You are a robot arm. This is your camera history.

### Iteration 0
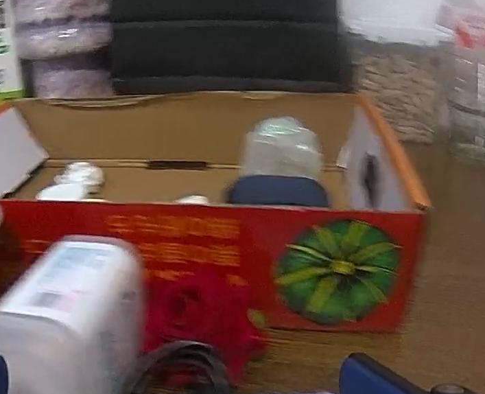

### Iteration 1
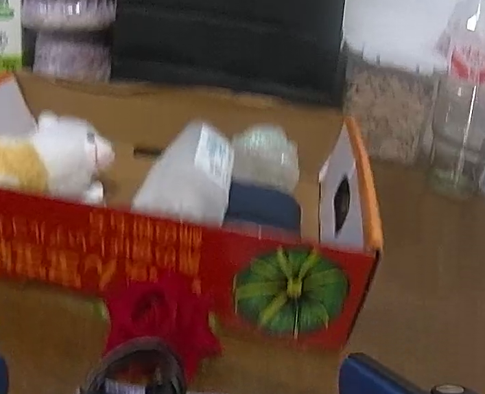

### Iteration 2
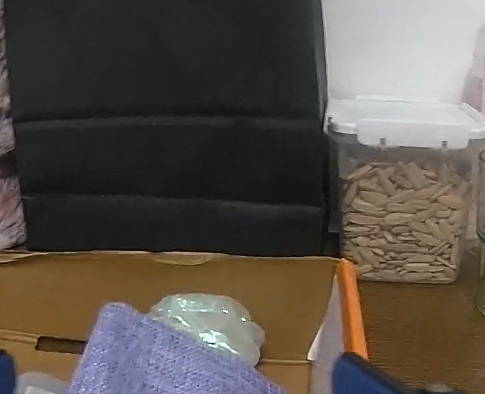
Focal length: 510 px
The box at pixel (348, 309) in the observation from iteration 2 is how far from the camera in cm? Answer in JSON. {"answer_cm": 21.9}
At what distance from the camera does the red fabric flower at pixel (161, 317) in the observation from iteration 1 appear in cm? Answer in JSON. {"answer_cm": 23.5}
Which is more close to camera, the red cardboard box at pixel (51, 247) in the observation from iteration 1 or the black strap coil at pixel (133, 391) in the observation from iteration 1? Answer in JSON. {"answer": "black strap coil"}
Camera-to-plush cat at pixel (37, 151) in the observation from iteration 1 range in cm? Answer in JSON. {"answer_cm": 31.9}
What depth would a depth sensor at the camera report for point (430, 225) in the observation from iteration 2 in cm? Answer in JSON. {"answer_cm": 35.6}
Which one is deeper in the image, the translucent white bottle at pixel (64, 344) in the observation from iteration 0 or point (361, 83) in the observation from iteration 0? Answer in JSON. {"answer": "point (361, 83) in the observation from iteration 0"}
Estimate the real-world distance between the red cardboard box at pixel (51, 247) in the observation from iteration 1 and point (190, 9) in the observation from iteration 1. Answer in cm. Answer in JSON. {"answer_cm": 36.4}
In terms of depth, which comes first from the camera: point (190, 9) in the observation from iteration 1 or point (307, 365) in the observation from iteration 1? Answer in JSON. {"answer": "point (307, 365) in the observation from iteration 1"}
